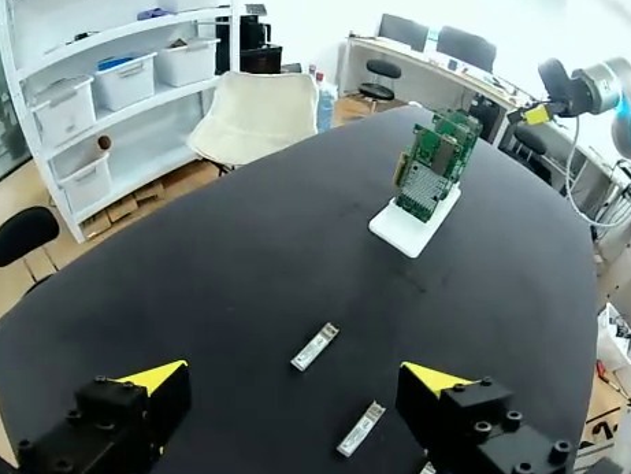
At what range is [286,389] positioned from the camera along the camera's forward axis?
0.760 ft

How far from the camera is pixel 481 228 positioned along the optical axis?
44.2 centimetres

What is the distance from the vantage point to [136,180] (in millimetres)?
1329

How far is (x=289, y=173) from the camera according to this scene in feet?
1.512

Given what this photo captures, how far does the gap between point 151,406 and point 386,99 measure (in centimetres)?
241.1

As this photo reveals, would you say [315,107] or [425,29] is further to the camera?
[425,29]

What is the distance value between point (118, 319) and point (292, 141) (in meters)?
1.274

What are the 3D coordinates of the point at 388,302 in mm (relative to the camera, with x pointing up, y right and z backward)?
(-73, 83, -315)

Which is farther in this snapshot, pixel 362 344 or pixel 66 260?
pixel 66 260

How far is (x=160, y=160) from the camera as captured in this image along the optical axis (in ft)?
4.839

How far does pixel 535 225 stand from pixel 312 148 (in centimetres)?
49.9

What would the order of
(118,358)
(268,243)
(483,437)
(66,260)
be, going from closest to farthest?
1. (483,437)
2. (118,358)
3. (268,243)
4. (66,260)

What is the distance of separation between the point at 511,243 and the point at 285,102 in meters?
1.227

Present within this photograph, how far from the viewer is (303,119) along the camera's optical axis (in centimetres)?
132.3

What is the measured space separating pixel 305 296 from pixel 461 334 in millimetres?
191

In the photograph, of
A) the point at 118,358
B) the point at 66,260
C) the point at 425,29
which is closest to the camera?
the point at 118,358

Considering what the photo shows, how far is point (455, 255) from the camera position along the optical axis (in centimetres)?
38.5

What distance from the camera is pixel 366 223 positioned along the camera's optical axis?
401 millimetres

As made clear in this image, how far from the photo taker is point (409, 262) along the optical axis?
1.190 ft

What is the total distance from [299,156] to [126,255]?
331mm

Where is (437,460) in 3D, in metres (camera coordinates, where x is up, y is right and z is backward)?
(-0.065, 0.038, -0.060)

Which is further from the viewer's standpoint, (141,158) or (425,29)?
(425,29)

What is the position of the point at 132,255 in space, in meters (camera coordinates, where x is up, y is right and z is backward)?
(-0.019, -0.228, -0.307)
